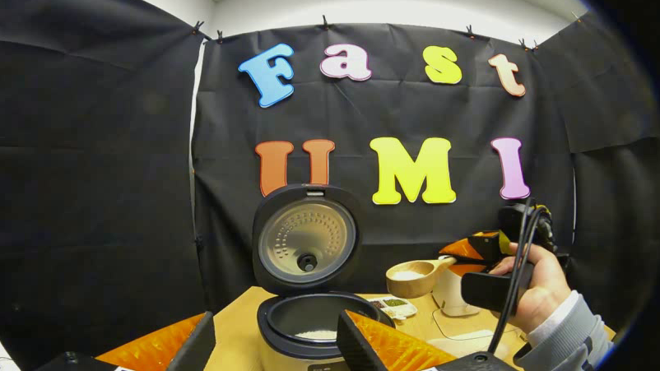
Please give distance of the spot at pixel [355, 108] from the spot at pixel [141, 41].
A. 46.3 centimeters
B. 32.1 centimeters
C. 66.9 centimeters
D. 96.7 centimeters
D
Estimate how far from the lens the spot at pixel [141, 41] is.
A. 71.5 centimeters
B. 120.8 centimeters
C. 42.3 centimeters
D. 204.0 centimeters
A
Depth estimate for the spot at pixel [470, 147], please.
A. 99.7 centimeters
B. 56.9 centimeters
A
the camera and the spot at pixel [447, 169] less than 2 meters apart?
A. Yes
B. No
A
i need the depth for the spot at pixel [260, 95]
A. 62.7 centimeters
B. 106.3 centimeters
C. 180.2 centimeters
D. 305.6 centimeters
B
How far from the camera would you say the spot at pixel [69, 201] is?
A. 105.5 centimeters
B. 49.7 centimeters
B
